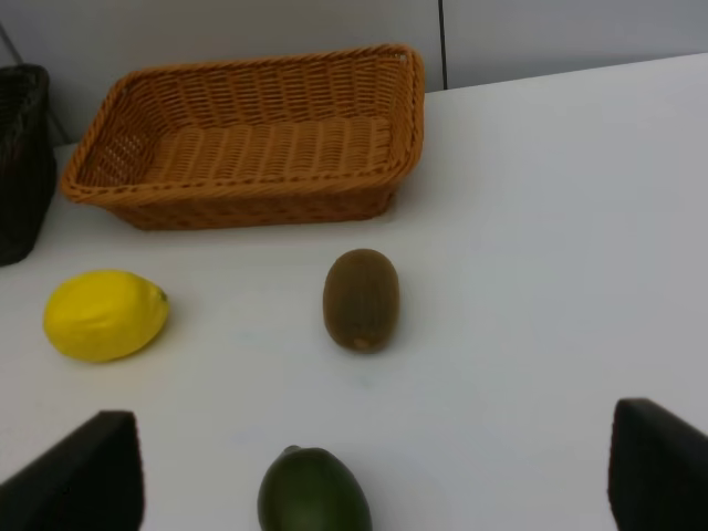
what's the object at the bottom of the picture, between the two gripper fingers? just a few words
a dark green avocado-like fruit
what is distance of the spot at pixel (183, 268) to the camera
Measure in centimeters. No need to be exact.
55cm.
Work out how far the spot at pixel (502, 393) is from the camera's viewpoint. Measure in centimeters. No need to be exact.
42cm.
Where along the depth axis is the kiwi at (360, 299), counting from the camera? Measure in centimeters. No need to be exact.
44cm.
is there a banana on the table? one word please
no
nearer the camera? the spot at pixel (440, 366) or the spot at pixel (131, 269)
The spot at pixel (440, 366).
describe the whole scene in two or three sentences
a white table holds a yellow lemon, a brown kiwi and a dark green avocado-like fruit, spread out in front of an empty brown wicker basket. part of a black basket shows at the left edge, and grey panels stand behind the table. two dark gripper fingers poke in at the bottom corners.
